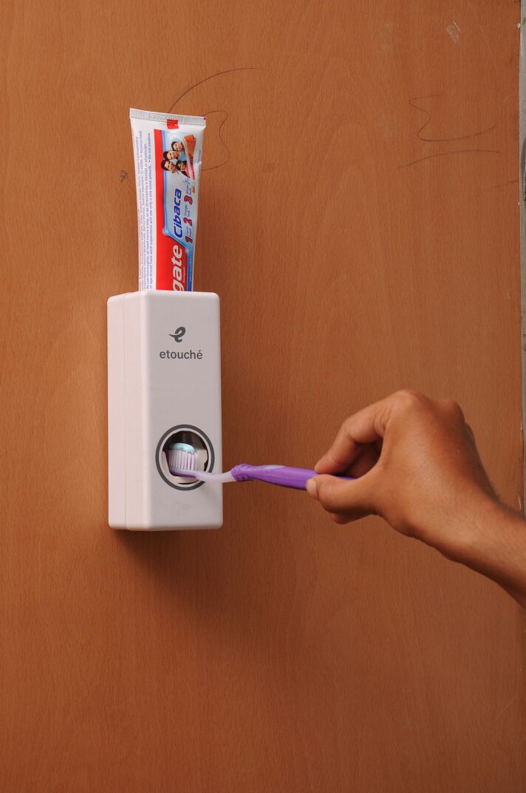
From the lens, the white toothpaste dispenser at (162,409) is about 835 millimetres away.
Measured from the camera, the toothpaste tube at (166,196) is 851 millimetres away.
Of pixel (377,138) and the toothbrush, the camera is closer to the toothbrush.
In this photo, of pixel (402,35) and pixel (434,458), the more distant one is pixel (402,35).
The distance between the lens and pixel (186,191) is 858 millimetres.
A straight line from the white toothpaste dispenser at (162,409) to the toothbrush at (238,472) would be 66 millimetres long.
